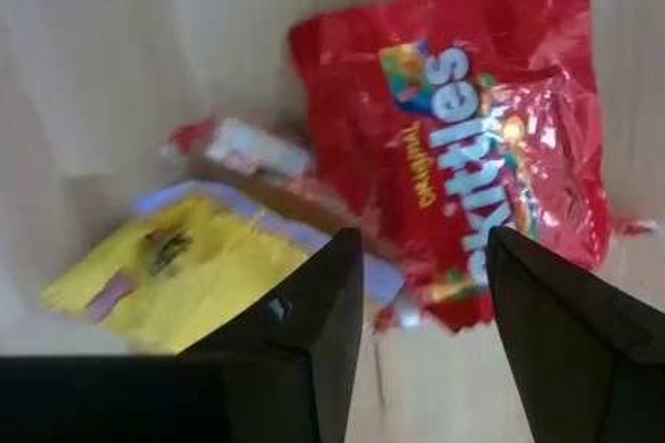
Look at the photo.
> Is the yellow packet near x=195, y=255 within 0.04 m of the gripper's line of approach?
No.
